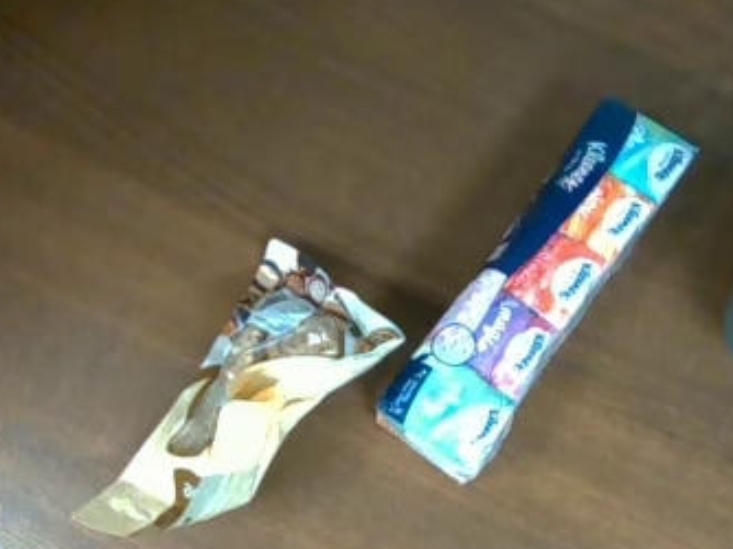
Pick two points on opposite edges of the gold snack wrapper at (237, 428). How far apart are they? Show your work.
Physical size ≈ 17.6 cm
Edges: (165, 528), (339, 288)
Size in the image = sqrt((339 - 165)^2 + (528 - 288)^2) = 296 px
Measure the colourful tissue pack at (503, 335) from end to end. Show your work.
Physical size ≈ 26.4 cm
Edges: (419, 450), (659, 127)
Size in the image = sqrt((659 - 419)^2 + (450 - 127)^2) = 402 px
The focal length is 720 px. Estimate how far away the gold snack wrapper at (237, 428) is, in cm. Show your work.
Distance from the camera = focal length * physical size / size in the image = 720 * 17.6 / 296 = 42.8 cm
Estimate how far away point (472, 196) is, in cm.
51.5
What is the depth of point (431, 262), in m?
0.50
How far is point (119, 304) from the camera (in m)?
0.49
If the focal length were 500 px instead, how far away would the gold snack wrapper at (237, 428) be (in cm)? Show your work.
Distance from the camera = focal length * physical size / size in the image = 500 * 17.6 / 296 = 29.7 cm
